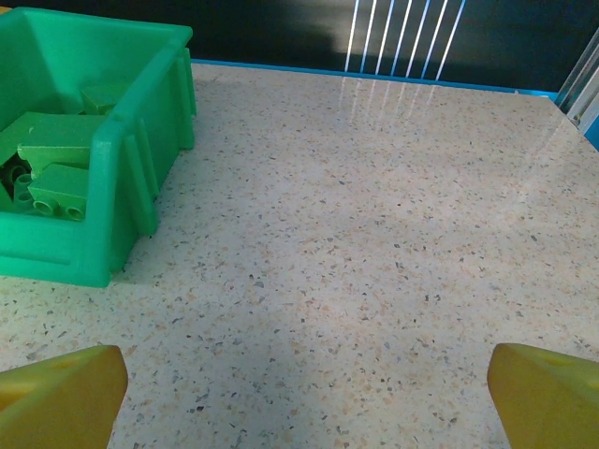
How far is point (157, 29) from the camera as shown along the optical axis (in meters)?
0.244

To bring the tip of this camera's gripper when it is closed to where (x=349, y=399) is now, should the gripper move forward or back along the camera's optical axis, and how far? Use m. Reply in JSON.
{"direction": "forward", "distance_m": 0.072}

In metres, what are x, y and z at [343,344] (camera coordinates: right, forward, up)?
(0.022, 0.183, -0.058)

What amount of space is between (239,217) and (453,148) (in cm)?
20.1

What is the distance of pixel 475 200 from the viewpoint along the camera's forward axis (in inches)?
10.65

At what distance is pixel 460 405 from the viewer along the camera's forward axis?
0.548 feet

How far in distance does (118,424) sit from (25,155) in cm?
13.6

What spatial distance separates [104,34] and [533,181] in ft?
1.114

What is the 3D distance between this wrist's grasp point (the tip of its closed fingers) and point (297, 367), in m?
0.086

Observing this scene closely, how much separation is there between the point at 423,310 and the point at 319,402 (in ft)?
0.255

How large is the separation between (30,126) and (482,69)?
44.9cm

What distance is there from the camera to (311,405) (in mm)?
162

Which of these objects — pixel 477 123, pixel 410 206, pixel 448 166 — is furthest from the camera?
pixel 477 123

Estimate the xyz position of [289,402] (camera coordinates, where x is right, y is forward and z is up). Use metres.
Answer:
(-0.005, 0.162, -0.078)

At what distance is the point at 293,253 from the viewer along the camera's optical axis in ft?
0.728

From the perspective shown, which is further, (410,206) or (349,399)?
(410,206)

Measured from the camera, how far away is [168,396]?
160mm

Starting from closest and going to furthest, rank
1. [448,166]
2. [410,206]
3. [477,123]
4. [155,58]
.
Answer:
1. [155,58]
2. [410,206]
3. [448,166]
4. [477,123]

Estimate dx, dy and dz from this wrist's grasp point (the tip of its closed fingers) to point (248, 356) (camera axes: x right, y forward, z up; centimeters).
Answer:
(-2.6, 8.2, -2.7)

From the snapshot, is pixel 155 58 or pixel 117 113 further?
pixel 155 58

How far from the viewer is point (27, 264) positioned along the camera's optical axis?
6.38 inches

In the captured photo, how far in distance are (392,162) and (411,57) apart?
0.197m

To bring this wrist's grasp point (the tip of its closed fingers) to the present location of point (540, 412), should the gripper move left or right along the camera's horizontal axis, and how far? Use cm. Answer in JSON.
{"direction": "right", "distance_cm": 4.8}

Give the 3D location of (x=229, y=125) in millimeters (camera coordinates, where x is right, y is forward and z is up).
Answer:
(-61, 313, 88)

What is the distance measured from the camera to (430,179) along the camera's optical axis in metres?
0.284

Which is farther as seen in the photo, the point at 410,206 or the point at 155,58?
the point at 410,206

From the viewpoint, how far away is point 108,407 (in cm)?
8.6
